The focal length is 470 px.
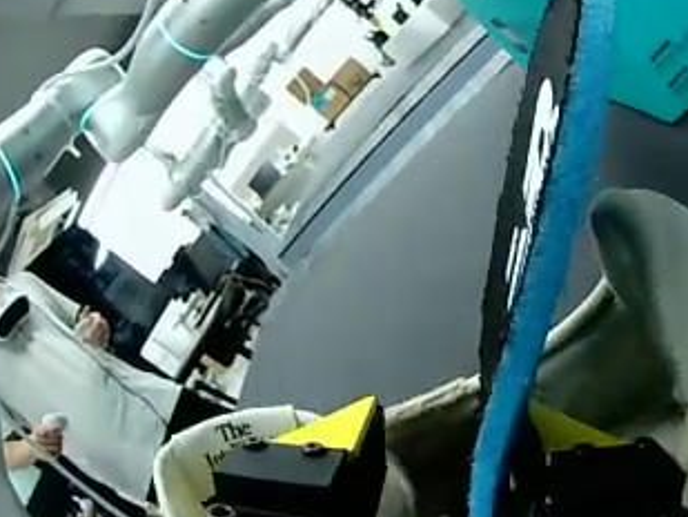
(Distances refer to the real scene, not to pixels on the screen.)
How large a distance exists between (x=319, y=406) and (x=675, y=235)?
1.369 feet

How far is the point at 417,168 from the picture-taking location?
69.4cm

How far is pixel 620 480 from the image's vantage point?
6.7cm

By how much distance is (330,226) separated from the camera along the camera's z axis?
4.165 feet

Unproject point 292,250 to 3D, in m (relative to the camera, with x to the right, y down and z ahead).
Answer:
(-0.146, -0.021, 1.324)

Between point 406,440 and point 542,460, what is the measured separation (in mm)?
60

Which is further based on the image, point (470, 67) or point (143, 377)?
point (143, 377)

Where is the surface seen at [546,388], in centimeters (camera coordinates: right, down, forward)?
(5.9, 4.0, 12.7)

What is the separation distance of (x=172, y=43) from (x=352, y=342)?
1.361ft

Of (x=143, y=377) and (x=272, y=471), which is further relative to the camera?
(x=143, y=377)

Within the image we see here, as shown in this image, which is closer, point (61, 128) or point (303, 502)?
point (303, 502)

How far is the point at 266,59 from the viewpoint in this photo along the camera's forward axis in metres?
2.169

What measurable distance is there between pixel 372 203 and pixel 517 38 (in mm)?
402

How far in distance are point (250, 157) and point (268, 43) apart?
2.622 metres

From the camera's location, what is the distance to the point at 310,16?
7.117 ft

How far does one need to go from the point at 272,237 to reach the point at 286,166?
8.335ft

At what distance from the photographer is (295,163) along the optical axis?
4524mm

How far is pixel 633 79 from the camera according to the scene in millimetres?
248

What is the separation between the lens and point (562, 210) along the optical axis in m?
0.060

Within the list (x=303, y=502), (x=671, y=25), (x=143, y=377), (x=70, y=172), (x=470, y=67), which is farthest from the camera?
(x=70, y=172)

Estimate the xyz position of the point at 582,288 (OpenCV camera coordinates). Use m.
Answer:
(0.134, 0.019, 0.241)

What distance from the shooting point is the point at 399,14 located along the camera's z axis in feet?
11.395

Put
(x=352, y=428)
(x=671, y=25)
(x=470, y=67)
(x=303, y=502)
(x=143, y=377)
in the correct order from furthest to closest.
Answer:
(x=143, y=377) → (x=470, y=67) → (x=671, y=25) → (x=352, y=428) → (x=303, y=502)
